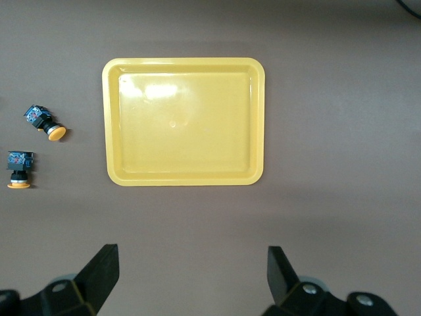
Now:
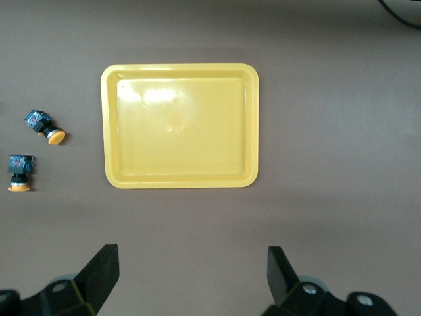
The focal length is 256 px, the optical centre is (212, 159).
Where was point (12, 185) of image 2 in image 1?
[12, 182]
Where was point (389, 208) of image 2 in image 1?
[397, 206]
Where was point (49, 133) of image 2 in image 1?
[49, 129]
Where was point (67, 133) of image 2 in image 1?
[68, 129]
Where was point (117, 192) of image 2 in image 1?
[119, 190]
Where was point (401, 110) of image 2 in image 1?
[410, 107]
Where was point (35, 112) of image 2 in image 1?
[34, 107]
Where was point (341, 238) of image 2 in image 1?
[347, 237]
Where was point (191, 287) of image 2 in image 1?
[194, 286]
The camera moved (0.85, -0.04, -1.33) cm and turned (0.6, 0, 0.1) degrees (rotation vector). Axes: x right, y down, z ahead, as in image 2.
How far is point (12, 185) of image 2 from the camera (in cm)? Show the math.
Same point in image 1: (12, 182)
Lens distortion: small
Without the rotation = (12, 182) rotated by (-0.6, 0, -0.1) degrees = (12, 185)
Disparity in x = 12 - 12 = 0 px, too small to triangulate
Depth ≈ 55.0 cm
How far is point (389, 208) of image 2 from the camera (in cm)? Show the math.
Same point in image 1: (397, 206)
Lens distortion: small
Without the rotation = (397, 206) rotated by (-0.6, 0, -0.1) degrees = (397, 208)
Disparity in x = 397 - 389 = 8 px, too small to triangulate
Depth ≈ 60.2 cm
